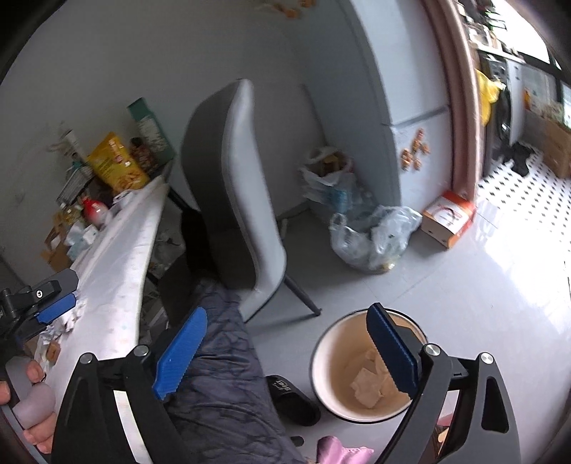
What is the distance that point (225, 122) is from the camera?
1.163 ft

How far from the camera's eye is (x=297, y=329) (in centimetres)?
87.5

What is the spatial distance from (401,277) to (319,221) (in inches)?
23.06

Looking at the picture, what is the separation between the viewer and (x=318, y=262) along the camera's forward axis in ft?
3.519

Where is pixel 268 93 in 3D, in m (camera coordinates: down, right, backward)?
(-0.727, -0.079, -0.869)

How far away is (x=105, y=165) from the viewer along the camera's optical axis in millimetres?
628

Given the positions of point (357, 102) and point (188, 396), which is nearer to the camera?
point (188, 396)

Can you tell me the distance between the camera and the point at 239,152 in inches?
14.66

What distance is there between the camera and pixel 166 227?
114.7cm

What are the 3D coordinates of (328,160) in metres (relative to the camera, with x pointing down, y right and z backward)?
(-0.409, 0.207, -1.001)

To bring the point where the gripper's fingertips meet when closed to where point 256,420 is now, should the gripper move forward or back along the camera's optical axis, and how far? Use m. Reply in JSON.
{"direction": "forward", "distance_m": 0.112}

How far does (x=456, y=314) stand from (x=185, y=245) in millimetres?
1010

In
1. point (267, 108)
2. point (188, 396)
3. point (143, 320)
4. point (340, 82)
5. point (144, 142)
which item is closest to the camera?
point (188, 396)

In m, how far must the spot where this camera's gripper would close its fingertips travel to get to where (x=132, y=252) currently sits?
0.328

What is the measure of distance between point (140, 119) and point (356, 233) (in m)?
1.061

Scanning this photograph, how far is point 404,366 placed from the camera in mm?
66

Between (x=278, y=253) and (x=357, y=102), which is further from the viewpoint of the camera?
(x=357, y=102)

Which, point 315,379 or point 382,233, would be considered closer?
point 315,379

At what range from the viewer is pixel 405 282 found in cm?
82.2

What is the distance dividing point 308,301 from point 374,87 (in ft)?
2.608

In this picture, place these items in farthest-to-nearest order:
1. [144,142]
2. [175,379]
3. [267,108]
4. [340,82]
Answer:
[267,108], [144,142], [340,82], [175,379]

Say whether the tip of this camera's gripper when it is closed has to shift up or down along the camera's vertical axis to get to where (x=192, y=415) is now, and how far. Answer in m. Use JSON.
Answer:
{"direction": "down", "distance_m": 0.200}

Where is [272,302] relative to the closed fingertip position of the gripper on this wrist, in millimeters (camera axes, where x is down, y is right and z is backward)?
(232, -64, -880)

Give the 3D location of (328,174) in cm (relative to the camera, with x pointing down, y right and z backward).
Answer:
(-34.0, 20.7, -101.4)

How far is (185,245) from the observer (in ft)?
2.088

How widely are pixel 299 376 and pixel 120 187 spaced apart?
1.042 meters

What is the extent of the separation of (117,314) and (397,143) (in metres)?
0.870
